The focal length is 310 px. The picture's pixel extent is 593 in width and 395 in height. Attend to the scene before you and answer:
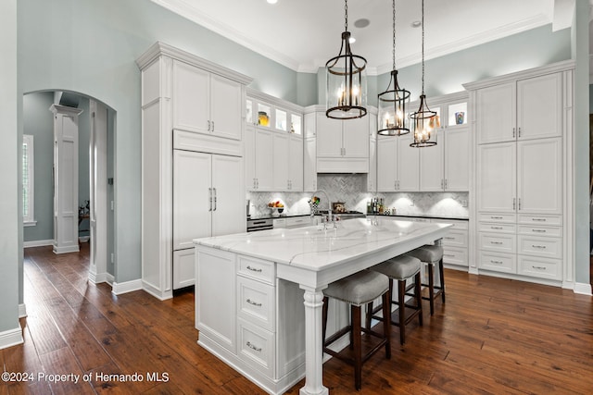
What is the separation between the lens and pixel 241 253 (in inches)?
81.5

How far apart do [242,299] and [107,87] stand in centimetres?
318

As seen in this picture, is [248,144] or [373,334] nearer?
[373,334]

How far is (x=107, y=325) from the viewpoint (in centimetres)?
291

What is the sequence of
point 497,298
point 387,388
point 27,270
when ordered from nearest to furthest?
point 387,388
point 497,298
point 27,270

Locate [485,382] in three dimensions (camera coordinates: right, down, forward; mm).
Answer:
(1261, 1239, 2049)

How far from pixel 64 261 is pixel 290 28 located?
18.9 feet

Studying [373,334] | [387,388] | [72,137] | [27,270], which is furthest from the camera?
[72,137]

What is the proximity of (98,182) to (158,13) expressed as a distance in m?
2.46

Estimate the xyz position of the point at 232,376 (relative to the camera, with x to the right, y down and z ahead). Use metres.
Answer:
(-0.44, 1.23, 2.10)

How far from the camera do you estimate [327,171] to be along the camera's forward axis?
5.91 meters

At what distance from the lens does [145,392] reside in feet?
6.38

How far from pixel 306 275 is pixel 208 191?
2632 mm

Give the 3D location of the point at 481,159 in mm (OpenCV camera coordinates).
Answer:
(2851, -586, 4727)

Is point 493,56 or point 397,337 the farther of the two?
point 493,56

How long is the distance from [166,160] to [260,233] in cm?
163

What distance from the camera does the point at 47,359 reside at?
2.31 m

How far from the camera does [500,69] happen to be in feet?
16.7

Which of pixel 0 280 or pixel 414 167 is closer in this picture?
pixel 0 280

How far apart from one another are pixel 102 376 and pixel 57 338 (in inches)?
34.9

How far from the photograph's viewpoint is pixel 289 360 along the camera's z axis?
1979mm

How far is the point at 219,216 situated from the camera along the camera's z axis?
4.15 metres

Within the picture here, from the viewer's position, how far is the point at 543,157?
421cm
